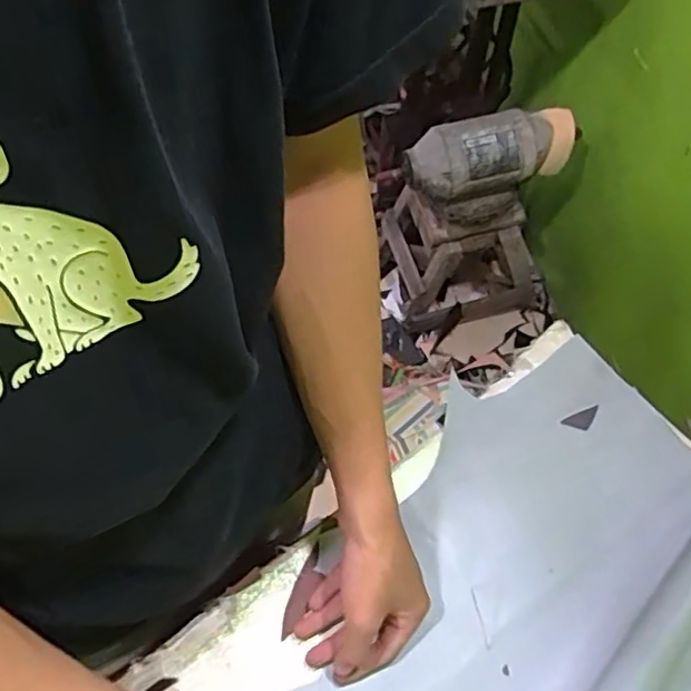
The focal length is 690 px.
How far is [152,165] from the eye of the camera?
0.797 ft

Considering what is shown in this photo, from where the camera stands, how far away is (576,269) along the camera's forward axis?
1.384 m

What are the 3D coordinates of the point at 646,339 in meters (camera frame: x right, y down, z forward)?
(0.528, -0.011, 1.204)

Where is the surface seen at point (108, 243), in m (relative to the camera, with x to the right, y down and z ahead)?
(-0.090, -0.039, 0.263)

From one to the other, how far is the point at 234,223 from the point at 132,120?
8.3cm

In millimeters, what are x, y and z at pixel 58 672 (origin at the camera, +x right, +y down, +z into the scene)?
(-166, 189, 397)

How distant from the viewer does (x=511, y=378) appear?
0.661m

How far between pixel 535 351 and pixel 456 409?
10.4 centimetres

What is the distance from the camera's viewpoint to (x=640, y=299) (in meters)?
1.188

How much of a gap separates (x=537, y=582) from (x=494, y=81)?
3.603ft

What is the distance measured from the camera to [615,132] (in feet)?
3.811

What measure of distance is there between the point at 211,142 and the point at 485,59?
1167mm

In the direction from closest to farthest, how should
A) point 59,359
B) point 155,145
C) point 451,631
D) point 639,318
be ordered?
point 155,145 < point 59,359 < point 451,631 < point 639,318

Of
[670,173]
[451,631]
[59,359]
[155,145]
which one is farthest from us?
[670,173]

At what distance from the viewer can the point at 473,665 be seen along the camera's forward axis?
0.535 metres

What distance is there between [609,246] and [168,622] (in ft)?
3.312

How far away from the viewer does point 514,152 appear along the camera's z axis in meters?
1.122

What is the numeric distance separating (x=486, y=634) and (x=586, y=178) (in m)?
0.981

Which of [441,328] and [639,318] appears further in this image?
[441,328]

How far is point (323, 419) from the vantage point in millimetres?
467

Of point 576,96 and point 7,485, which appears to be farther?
point 576,96

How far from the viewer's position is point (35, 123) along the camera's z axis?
0.214 m
